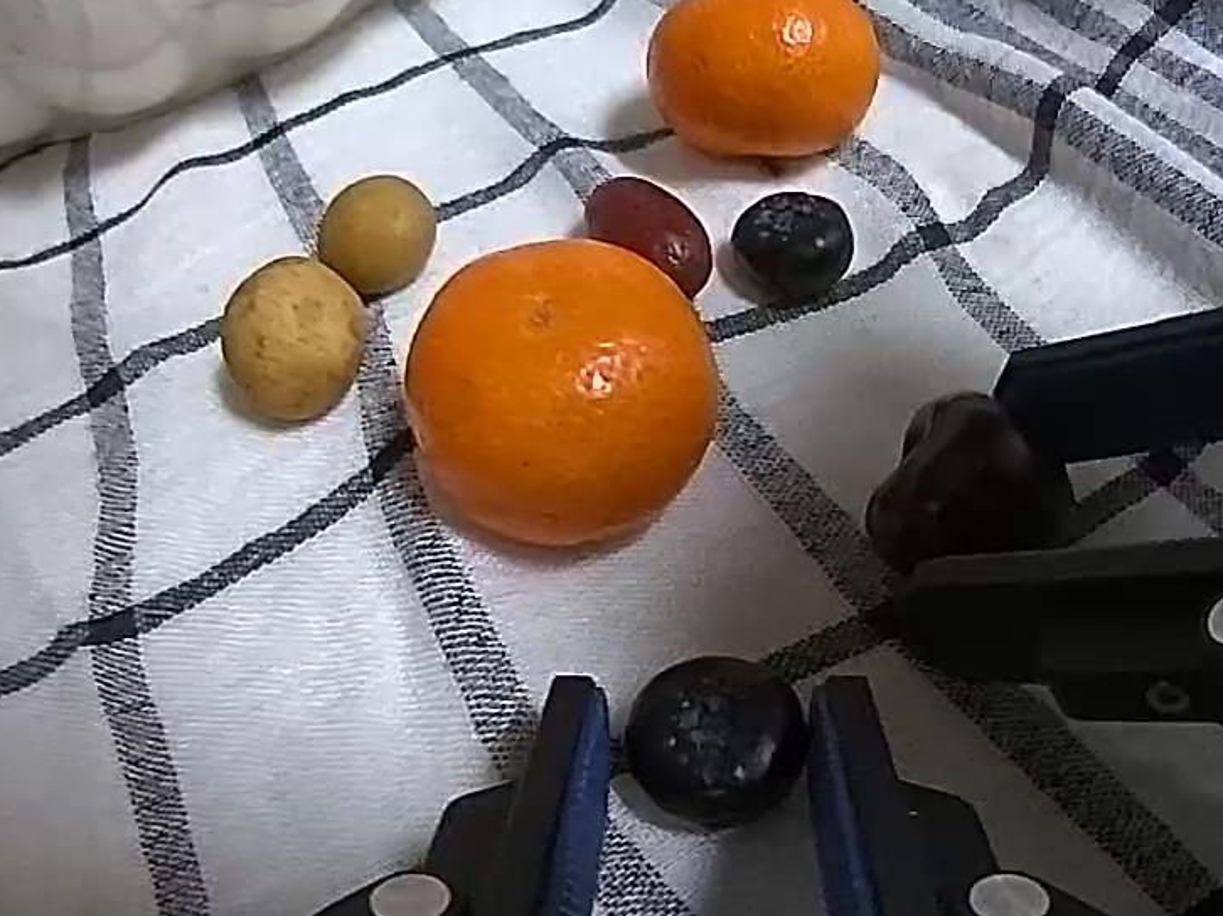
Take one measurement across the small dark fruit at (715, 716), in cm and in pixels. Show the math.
Real span ≈ 2.1 cm
Edges: (715, 657), (715, 825)
Span in pixels = 825 − 657 = 168 px
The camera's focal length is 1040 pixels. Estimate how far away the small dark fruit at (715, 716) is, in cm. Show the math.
Distance = focal length × real span / span in pixels = 1040 × 2.1 / 168 = 13.0 cm
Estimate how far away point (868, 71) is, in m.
0.196
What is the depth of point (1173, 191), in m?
0.182
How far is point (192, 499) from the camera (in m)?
0.158
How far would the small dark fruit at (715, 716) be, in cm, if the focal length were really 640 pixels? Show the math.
Distance = focal length × real span / span in pixels = 640 × 2.1 / 168 = 8.0 cm
